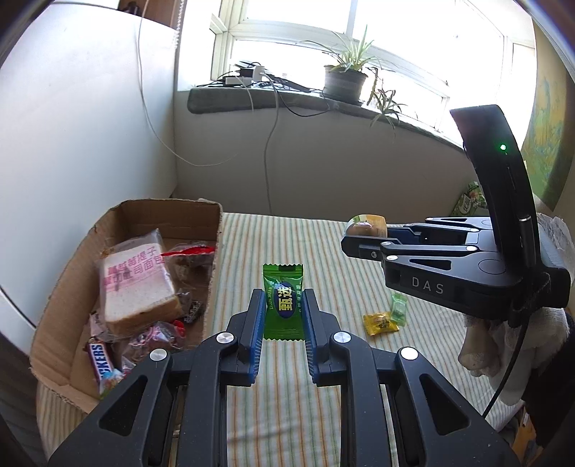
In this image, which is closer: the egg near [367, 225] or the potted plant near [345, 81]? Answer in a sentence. The egg is closer.
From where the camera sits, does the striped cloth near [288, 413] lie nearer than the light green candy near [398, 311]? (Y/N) Y.
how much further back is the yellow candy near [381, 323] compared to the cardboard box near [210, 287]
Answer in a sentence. The gap is 2.0 inches.
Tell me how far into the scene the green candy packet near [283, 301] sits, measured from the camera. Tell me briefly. Around 4.7 inches.
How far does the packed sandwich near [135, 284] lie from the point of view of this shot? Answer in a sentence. It's about 6.9 inches away.
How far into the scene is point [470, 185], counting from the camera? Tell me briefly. Estimated at 28.3 inches.
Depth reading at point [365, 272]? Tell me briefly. Close to 11.7 inches.
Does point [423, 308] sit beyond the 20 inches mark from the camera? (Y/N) N.
